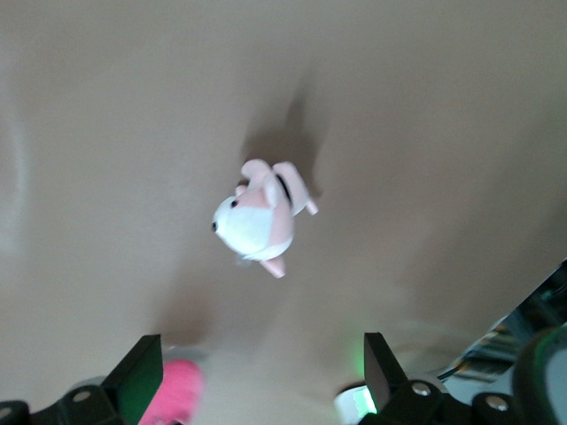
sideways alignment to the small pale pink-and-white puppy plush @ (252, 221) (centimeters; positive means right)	-3.0
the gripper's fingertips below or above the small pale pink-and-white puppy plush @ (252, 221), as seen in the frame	below
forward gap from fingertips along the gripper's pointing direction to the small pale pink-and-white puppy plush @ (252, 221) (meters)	0.301
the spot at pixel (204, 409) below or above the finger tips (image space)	below
